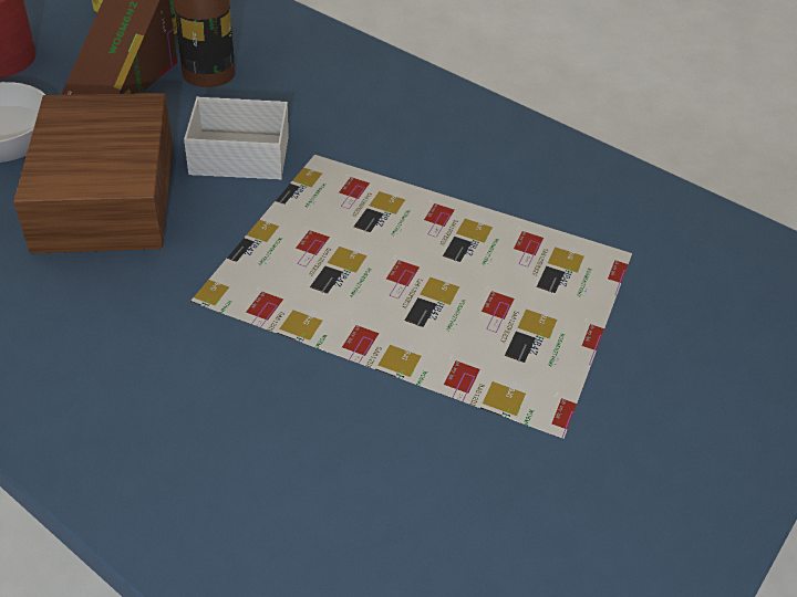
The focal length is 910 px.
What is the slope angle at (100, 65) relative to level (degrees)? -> 35
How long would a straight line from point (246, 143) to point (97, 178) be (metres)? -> 0.132
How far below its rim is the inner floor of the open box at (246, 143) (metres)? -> 0.036
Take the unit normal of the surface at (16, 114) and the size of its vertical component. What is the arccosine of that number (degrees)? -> 0
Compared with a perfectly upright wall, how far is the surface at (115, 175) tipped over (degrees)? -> 90
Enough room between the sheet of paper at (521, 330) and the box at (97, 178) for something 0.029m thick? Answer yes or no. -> Yes.
